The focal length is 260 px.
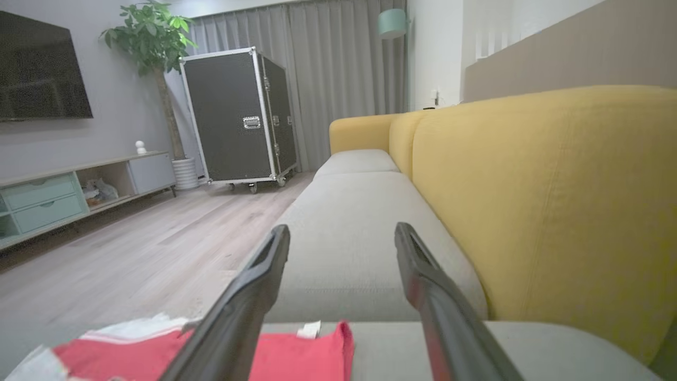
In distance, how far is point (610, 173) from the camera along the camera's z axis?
35.5cm

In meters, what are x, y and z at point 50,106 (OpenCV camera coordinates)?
(-2.180, -0.794, 1.846)

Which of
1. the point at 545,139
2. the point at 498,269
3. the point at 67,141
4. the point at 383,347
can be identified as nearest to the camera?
the point at 383,347

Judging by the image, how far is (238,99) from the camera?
2371 mm

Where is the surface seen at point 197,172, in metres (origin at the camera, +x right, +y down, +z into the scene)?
(-1.820, -0.499, 3.326)

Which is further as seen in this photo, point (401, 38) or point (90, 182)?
point (401, 38)

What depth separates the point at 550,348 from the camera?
0.323m

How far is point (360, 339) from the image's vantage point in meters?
0.355

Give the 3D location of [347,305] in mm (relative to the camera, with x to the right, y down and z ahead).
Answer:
(18, 185, 513)

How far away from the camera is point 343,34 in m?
3.125

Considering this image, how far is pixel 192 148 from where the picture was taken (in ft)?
11.398

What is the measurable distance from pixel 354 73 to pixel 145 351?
3511mm

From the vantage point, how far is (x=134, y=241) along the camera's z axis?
1.720 m

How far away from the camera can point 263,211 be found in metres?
2.126

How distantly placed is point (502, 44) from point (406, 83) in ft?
6.585

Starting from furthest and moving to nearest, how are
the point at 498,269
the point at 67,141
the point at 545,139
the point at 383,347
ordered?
1. the point at 67,141
2. the point at 498,269
3. the point at 545,139
4. the point at 383,347

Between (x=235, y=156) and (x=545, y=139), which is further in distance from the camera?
(x=235, y=156)

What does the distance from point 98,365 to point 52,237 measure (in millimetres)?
2475

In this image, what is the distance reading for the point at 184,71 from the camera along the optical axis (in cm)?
232.4

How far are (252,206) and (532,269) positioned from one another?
6.999 feet

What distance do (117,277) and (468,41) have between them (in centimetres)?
224.8

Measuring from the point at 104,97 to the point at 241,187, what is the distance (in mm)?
1494

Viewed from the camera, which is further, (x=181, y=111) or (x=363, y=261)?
(x=181, y=111)
